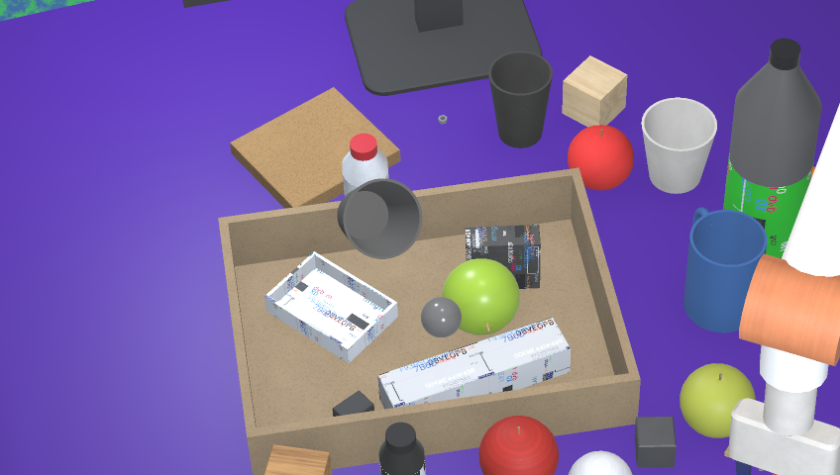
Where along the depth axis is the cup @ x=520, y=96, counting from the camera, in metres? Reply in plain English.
I'd estimate 2.39 m.
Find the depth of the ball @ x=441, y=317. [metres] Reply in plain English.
About 2.20 m.
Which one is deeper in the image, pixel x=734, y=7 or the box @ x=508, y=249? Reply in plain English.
Pixel x=734, y=7.
